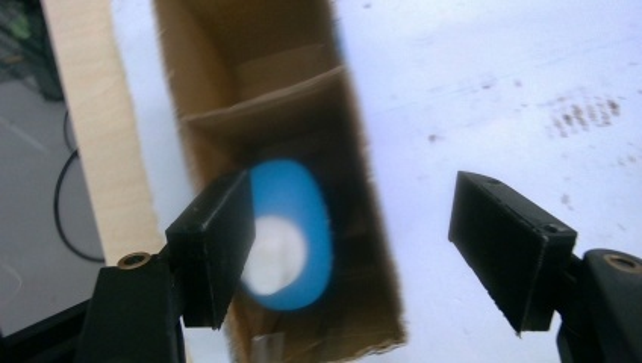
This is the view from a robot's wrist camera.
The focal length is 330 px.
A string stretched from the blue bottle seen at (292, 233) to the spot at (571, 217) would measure 31.5 cm.
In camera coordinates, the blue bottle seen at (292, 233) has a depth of 15.1 cm.
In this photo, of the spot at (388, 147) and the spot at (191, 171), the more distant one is the spot at (388, 147).
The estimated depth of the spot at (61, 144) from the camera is 107.5 cm.
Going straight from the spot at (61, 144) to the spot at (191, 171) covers 119.3 cm.
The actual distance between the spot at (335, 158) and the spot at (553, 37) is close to 25.4 cm.
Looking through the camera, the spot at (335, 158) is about 33.2 cm away.
